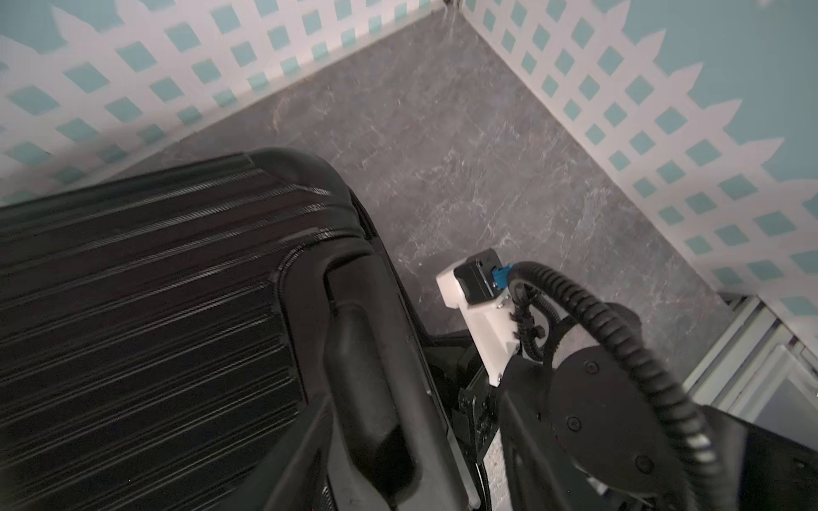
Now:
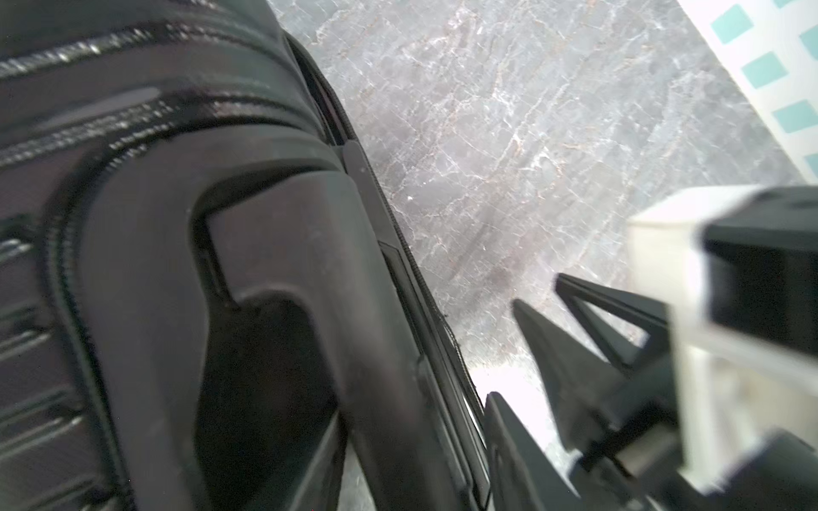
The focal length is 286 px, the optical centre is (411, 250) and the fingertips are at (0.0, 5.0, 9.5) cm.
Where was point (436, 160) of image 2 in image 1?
[437, 240]
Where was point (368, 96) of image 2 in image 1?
[393, 200]
